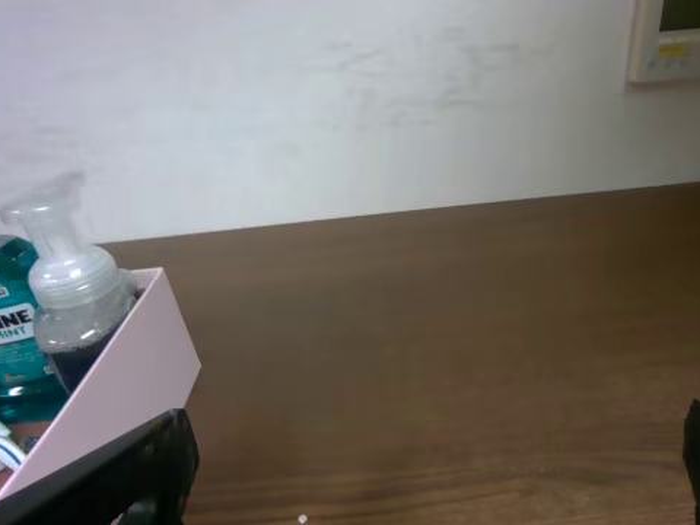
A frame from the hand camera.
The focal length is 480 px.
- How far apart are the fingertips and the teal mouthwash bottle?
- 34.5 cm.
